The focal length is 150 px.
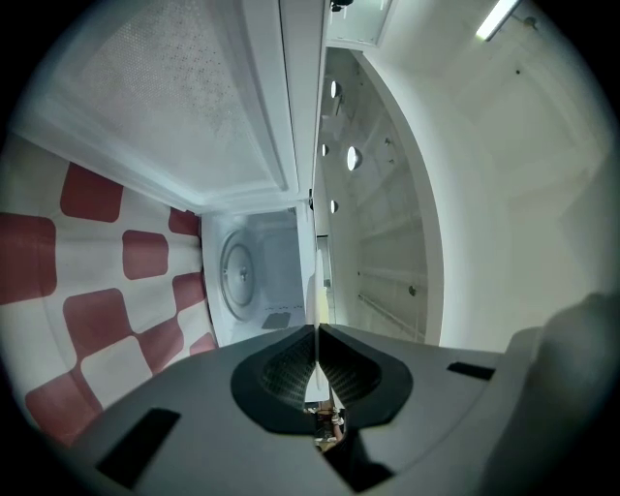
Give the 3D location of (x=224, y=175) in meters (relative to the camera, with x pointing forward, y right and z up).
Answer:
(0.166, -0.116, 0.101)

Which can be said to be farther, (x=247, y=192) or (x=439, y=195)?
(x=439, y=195)

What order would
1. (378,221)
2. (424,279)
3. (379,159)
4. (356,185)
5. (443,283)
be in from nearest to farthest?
(443,283)
(424,279)
(379,159)
(378,221)
(356,185)

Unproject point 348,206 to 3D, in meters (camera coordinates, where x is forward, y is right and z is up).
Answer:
(6.210, 1.622, 1.963)

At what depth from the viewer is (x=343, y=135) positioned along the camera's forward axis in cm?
501.0

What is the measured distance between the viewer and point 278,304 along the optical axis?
50.7 cm

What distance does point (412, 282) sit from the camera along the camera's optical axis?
10.182 ft

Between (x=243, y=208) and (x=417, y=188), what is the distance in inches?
63.47

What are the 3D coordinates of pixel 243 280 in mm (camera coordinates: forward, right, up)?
(390, -193, -84)

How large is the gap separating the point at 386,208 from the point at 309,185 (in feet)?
14.739

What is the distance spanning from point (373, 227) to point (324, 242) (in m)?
2.364

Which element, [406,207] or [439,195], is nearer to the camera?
[439,195]

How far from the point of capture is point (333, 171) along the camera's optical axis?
619.3 cm

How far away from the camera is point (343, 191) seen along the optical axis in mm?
6201

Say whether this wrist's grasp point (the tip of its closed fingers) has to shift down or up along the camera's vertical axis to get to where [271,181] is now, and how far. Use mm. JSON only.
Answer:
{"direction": "up", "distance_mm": 153}

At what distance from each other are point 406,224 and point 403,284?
5.017 feet

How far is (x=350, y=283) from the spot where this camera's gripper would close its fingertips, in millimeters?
6435

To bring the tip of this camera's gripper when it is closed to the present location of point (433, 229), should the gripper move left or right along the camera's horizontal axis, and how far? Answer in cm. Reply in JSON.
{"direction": "right", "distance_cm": 109.1}

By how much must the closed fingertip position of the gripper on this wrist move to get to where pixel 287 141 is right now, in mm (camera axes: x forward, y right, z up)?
(9, -31, 157)

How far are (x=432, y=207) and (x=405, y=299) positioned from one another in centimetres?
307.0

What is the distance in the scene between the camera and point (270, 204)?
0.261 meters

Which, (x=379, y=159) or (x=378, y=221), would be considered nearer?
(x=379, y=159)

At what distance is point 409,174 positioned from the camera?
2707mm

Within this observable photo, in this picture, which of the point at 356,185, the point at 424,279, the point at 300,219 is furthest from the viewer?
the point at 356,185

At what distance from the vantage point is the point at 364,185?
4.986 m

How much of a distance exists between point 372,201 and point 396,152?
75.43 inches

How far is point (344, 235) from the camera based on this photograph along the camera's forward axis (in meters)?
6.240
